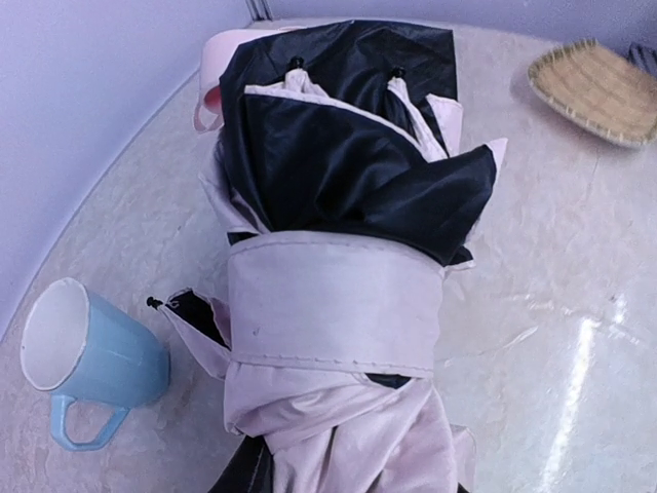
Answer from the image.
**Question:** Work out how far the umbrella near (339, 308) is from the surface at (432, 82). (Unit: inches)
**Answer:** 2.9

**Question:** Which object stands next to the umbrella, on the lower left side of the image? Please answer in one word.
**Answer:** Mug

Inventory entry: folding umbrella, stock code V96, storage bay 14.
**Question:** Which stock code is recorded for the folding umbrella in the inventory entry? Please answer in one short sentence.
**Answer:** The recorded stock code is V96.

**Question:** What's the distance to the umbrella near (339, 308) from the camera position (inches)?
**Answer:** 2.9

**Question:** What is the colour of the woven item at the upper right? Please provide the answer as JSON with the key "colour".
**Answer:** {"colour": "tan"}

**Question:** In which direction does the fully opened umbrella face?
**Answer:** The umbrella is folded, not open.

